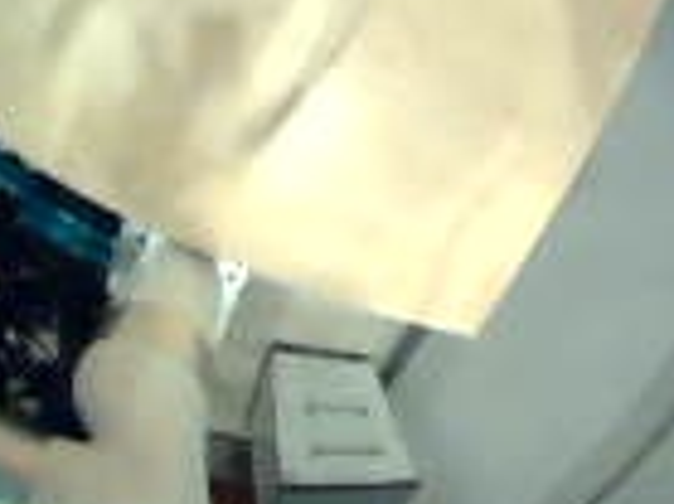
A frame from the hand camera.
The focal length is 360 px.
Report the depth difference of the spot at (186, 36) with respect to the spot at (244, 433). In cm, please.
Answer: -132.4 centimeters.
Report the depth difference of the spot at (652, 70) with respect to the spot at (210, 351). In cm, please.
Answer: 30.3 centimeters.
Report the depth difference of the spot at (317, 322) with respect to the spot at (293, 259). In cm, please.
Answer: 92.8 centimeters.
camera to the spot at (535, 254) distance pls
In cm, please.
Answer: 88.9 centimeters.
